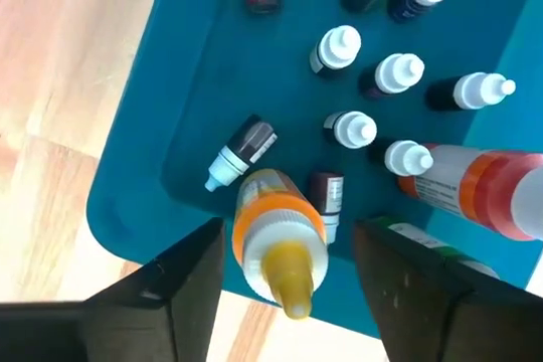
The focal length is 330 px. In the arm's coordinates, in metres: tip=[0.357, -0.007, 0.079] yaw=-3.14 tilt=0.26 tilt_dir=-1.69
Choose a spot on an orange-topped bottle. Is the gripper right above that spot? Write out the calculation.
Orange-topped bottle: pixel (281, 238)
Going straight down, the gripper lands at: (295, 235)
Gap right in the picture ~ -0.006 m
Gap up in the picture ~ 0.002 m
Picture right, in the arm's axes = (cos(yaw), sin(yaw)) = (cos(-3.14), sin(-3.14)) = (-1.000, -0.002)
Picture up, in the arm's axes = (-sin(yaw), cos(yaw)) = (0.002, -1.000)
Move = gap right * picture right + gap up * picture up = -0.006 * (-1.000, -0.002) + 0.002 * (0.002, -1.000) = (0.006, -0.002) m
New position = tip + move = (0.357, -0.007) + (0.006, -0.002) = (0.363, -0.009) m
Distance to move = sqrt(0.006**2 + (-0.002)**2) = 0.006 m
Lined up (within 0.02 m)? 0.006 < 0.02, so yes
